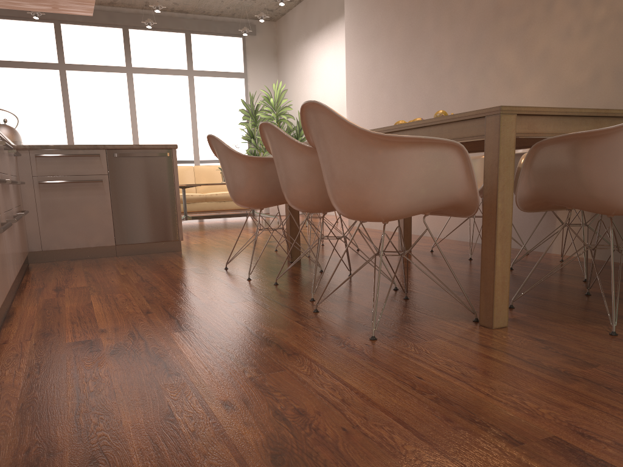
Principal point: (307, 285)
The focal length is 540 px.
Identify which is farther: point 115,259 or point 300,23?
point 300,23

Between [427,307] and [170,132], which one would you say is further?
[170,132]

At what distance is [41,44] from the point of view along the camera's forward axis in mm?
8338

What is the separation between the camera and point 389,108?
552cm

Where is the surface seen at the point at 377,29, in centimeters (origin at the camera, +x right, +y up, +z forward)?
(73, 265, 556)

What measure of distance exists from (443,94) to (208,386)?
4026mm

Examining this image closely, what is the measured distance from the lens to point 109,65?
8765 millimetres

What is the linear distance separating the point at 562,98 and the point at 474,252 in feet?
3.91

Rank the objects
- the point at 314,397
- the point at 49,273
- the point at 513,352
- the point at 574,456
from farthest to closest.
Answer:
the point at 49,273, the point at 513,352, the point at 314,397, the point at 574,456

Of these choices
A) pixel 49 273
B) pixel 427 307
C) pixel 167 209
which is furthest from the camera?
pixel 167 209

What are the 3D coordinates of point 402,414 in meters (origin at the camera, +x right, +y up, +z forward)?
(0.24, -0.32, 1.34)

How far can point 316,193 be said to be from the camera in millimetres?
2585

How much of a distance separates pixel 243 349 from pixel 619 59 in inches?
117

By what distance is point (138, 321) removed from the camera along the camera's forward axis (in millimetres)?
2315

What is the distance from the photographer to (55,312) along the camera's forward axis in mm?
2531

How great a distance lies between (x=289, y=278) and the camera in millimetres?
3223

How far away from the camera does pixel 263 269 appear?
3582 mm

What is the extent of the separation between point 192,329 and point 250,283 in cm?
97

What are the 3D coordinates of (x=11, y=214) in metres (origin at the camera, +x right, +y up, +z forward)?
(-1.74, 0.41, 3.15)

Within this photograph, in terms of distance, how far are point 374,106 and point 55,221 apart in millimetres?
3427

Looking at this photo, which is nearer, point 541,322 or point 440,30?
point 541,322

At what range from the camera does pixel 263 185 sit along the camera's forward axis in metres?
3.16

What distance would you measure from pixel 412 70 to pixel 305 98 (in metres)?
4.15
